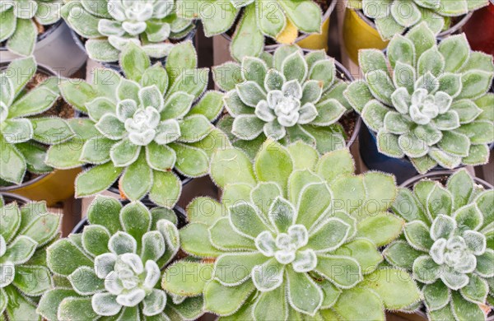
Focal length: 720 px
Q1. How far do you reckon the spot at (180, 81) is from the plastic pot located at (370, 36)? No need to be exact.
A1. About 0.13 metres.

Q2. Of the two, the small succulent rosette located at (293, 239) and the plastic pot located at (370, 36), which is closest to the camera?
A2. The small succulent rosette.

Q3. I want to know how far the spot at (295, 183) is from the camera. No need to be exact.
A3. About 0.34 metres.

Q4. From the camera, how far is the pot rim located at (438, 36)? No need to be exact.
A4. About 0.41 metres.

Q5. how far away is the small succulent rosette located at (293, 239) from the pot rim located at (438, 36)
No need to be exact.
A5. About 0.16 metres.

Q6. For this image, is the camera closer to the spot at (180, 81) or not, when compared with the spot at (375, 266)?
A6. Nope.

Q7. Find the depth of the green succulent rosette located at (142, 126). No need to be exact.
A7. About 0.37 metres.

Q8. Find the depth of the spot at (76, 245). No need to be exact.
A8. About 0.36 metres.

